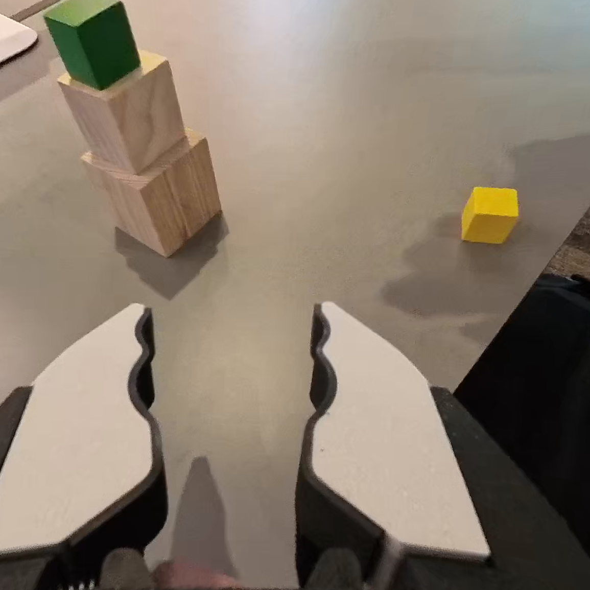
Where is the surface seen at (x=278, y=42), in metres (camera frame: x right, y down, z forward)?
(-0.022, -0.220, 0.393)

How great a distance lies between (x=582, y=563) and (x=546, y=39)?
0.407 metres

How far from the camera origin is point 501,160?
28.6 cm

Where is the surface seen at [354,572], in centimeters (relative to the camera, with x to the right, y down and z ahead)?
(0.8, 3.9, 5.5)

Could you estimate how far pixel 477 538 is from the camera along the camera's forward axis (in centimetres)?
6.3

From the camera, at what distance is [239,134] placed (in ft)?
1.028

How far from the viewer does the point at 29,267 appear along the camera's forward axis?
0.239 m

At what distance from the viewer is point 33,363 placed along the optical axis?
19.8 centimetres

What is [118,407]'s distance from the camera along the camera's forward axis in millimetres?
78

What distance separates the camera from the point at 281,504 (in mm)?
161

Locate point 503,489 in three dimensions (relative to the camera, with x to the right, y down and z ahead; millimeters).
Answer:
(34, 33, 72)

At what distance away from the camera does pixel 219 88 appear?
353mm

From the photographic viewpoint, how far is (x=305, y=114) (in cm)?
32.5
